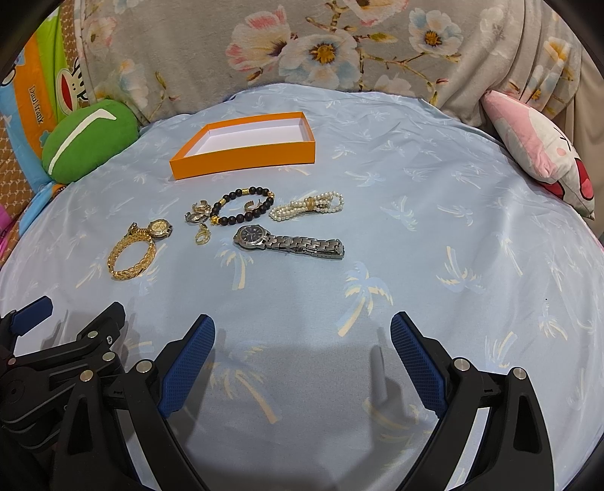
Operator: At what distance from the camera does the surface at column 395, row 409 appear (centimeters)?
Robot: approx. 9.9 cm
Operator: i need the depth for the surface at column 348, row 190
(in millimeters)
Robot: approx. 248 mm
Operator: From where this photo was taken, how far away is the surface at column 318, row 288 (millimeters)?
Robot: approx. 160 mm
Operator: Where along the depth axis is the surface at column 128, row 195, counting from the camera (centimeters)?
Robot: approx. 28.1 cm
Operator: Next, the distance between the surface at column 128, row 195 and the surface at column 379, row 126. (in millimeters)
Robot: approx. 481 mm
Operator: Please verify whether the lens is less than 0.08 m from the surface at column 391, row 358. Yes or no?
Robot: no
